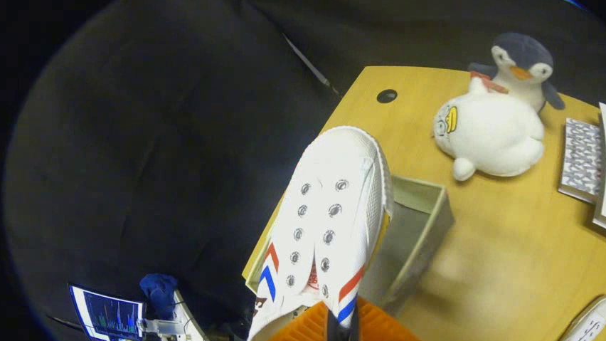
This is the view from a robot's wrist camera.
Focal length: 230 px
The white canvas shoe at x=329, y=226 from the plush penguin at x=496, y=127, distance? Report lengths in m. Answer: 0.302
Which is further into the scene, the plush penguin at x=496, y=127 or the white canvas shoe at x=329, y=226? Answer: plush penguin
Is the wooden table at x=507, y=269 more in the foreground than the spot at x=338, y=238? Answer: no
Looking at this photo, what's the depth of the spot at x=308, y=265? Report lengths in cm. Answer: 12.9
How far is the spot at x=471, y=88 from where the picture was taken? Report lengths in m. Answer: 0.299
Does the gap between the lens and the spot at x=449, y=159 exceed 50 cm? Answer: no
